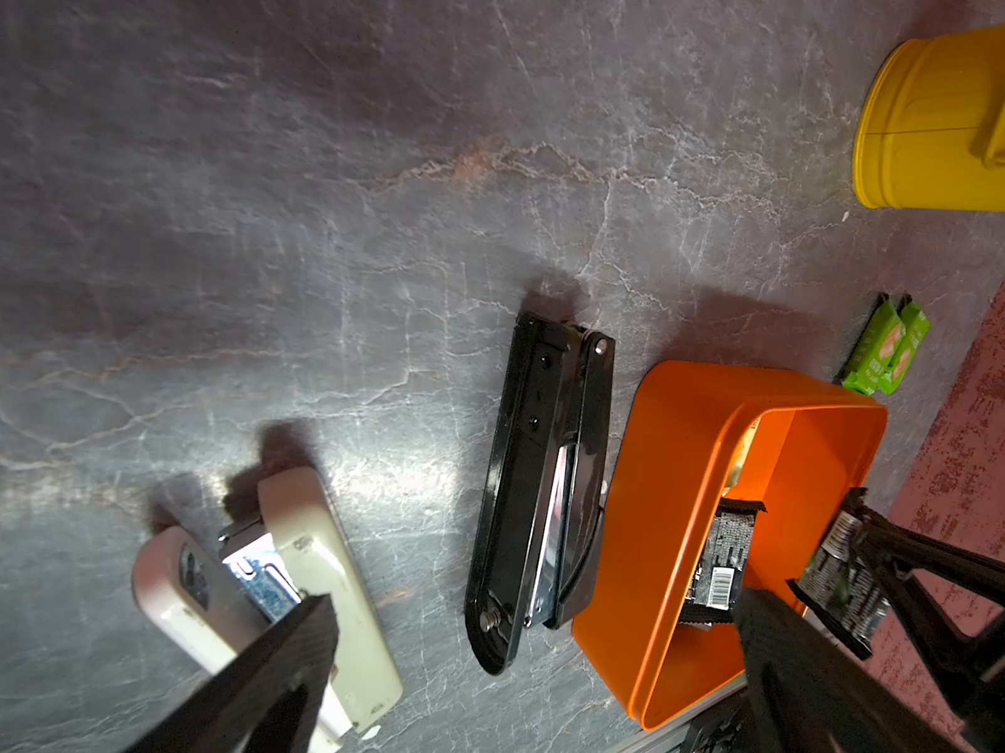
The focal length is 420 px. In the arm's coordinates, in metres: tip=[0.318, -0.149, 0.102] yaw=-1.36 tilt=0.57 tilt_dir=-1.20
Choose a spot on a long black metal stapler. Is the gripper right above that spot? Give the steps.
Long black metal stapler: at (536, 555)
Going straight down, the gripper lands at: (413, 434)
Gap right in the picture ≈ 0.035 m
Gap up in the picture ≈ -0.048 m
Picture right, in the arm's axes = (cos(yaw), sin(yaw)) = (cos(-1.36), sin(-1.36)) = (0.209, -0.978)
Picture up, in the arm's axes = (-sin(yaw), cos(yaw)) = (0.978, 0.209)
Move = gap right * picture right + gap up * picture up = 0.035 * (0.209, -0.978) + (-0.048) * (0.978, 0.209) = (-0.040, -0.044) m
Target = tip + move = (0.318, -0.149) + (-0.040, -0.044) = (0.278, -0.193) m
Length of the move = sqrt((-0.040)^2 + (-0.044)^2) = 0.059 m
Lined up (within 0.02 m)? 0.059 >= 0.02, so no
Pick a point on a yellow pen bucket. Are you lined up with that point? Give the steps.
Yellow pen bucket: at (1004, 113)
Going straight down, the gripper lands at: (413, 434)
Gap right in the picture ≈ 0.281 m
Gap up in the picture ≈ 0.114 m
Picture right, in the arm's axes = (cos(yaw), sin(yaw)) = (cos(-1.36), sin(-1.36)) = (0.209, -0.978)
Picture up, in the arm's axes = (-sin(yaw), cos(yaw)) = (0.978, 0.209)
Move = gap right * picture right + gap up * picture up = 0.281 * (0.209, -0.978) + 0.114 * (0.978, 0.209) = (0.170, -0.251) m
Target = tip + move = (0.318, -0.149) + (0.170, -0.251) = (0.488, -0.400) m
Length of the move = sqrt(0.170^2 + (-0.251)^2) = 0.303 m
Lined up (within 0.02 m)? 0.303 >= 0.02, so no
